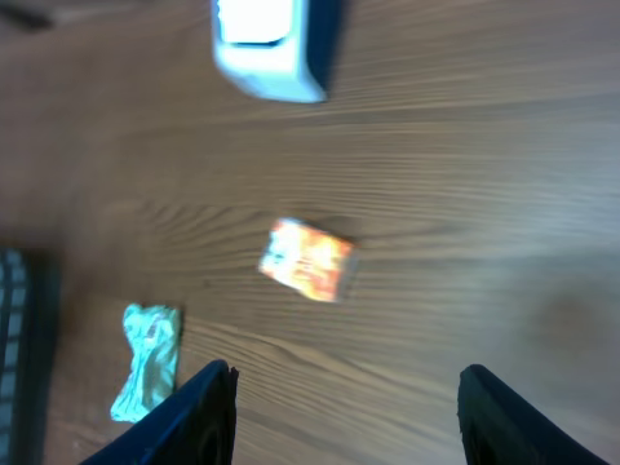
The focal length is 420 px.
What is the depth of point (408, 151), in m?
0.345
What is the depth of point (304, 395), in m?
0.370
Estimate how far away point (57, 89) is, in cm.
60.8
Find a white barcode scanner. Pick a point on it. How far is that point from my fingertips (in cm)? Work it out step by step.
Where the fingertips would meet: at (357, 384), depth: about 9.5 cm
White barcode scanner: at (274, 34), depth: about 33.0 cm
Forward = object depth - fingertip depth = 33.0 - 9.5 = 23.5 cm
Right of the fingertips: about -6.6 cm
Down from the fingertips: about -19.0 cm
Straight-line distance = sqrt(forward^2 + right^2 + down^2) = sqrt(23.5^2 + (-6.6)^2 + (-19.0)^2) = 30.9 cm
